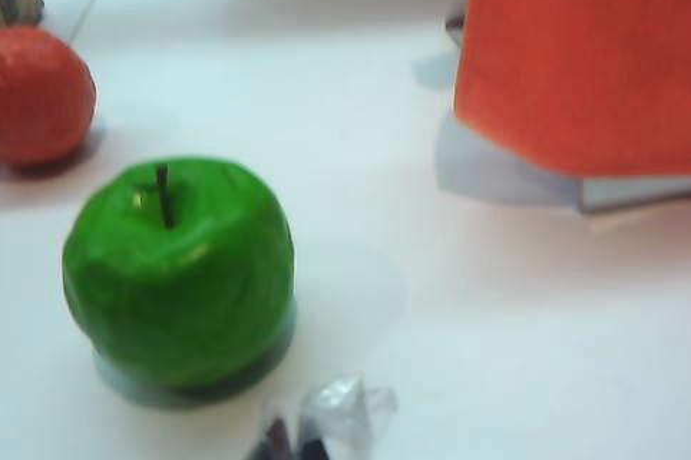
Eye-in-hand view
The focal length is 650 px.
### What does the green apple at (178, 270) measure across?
Approx. 7.8 cm

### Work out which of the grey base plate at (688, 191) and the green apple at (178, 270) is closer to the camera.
The green apple

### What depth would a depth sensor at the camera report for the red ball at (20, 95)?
Approx. 32.8 cm

